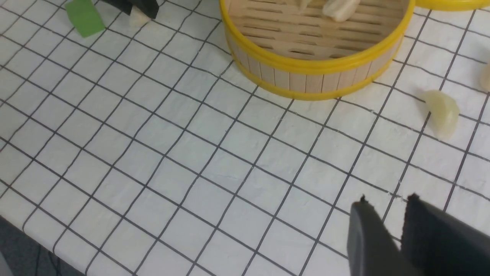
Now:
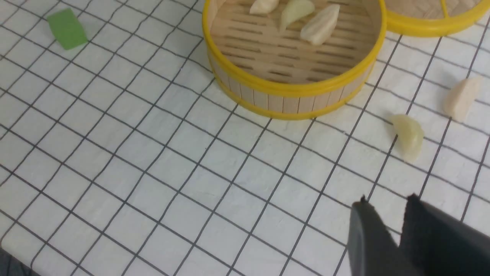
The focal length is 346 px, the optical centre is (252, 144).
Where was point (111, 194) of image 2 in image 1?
[131, 179]
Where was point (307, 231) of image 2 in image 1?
[334, 214]
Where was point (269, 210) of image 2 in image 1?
[294, 193]
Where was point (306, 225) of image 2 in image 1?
[334, 208]
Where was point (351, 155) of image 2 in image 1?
[381, 135]
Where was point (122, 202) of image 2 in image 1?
[143, 186]
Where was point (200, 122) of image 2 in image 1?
[219, 105]
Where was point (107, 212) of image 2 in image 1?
[127, 196]
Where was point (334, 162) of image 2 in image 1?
[362, 143]
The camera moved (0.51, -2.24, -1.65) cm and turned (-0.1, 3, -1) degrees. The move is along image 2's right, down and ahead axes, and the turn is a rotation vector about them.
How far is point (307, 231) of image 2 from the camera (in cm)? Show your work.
Match in image 1: (334, 214)
Lens distortion: small
With the camera's turn undone = (334, 214) rotated by (0.1, -3, 1) degrees = (314, 214)
Disparity in y = 214 - 231 = -17 px
Pixels from centre = 214 - 144 = 70 px
Depth = (focal length * move down - pixels from centre * move ahead) / disparity = (346 * (-2.24) - 70 * (-1.65)) / (-17) = (-775.04 - (-115.5)) / (-17) = -659.54 / (-17) = 38.8 cm
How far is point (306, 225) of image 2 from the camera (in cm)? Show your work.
Match in image 1: (334, 208)
Lens distortion: small
With the camera's turn undone = (334, 208) rotated by (0.1, -3, 1) degrees = (314, 208)
Disparity in y = 208 - 225 = -17 px
Pixels from centre = 208 - 144 = 64 px
Depth = (focal length * move down - pixels from centre * move ahead) / disparity = (346 * (-2.24) - 64 * (-1.65)) / (-17) = (-775.04 - (-105.6)) / (-17) = -669.44 / (-17) = 39.4 cm
